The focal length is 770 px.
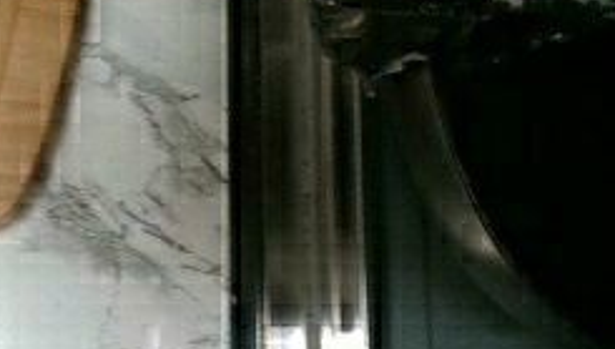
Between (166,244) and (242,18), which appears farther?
(166,244)

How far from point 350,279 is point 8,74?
0.387ft

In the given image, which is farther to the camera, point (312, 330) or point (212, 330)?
point (212, 330)

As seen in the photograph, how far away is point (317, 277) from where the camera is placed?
0.731 ft

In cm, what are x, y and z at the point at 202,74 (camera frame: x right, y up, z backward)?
(-3.6, 3.5, -26.8)

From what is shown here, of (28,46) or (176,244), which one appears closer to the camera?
(28,46)

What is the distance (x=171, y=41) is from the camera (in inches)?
10.48

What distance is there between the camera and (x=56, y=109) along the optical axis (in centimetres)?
24.9

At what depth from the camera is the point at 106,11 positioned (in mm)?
259

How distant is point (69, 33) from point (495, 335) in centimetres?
16.3

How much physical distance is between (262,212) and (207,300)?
0.160ft

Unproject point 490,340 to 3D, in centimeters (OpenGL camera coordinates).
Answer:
(5.8, -5.3, -24.7)

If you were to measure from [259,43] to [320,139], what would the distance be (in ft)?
0.11

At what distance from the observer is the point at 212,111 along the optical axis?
26.7 centimetres

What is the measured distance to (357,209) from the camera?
22.7 centimetres

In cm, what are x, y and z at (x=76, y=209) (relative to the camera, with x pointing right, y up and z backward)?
(-7.4, -1.1, -24.6)

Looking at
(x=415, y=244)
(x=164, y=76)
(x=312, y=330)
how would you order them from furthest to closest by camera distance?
(x=164, y=76) → (x=415, y=244) → (x=312, y=330)

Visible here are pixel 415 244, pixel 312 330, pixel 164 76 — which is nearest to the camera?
pixel 312 330

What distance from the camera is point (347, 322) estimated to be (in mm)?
221

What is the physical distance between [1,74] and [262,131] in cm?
8.0

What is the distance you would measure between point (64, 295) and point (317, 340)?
83mm

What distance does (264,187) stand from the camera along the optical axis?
0.23 metres

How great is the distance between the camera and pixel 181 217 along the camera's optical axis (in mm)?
258
